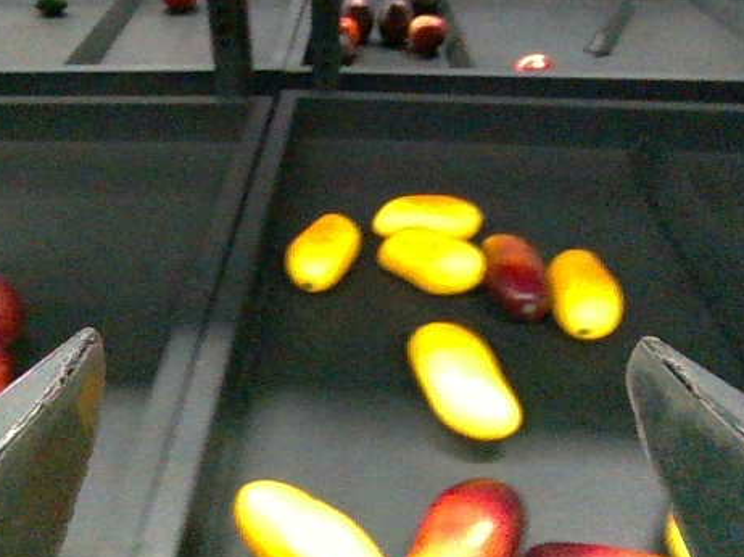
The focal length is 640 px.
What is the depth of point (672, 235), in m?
0.766
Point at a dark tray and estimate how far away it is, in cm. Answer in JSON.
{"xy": [292, 414], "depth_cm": 57.4}
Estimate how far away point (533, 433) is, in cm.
54.7
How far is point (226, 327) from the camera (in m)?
0.562
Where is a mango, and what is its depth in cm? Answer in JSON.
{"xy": [438, 263], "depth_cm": 67.8}
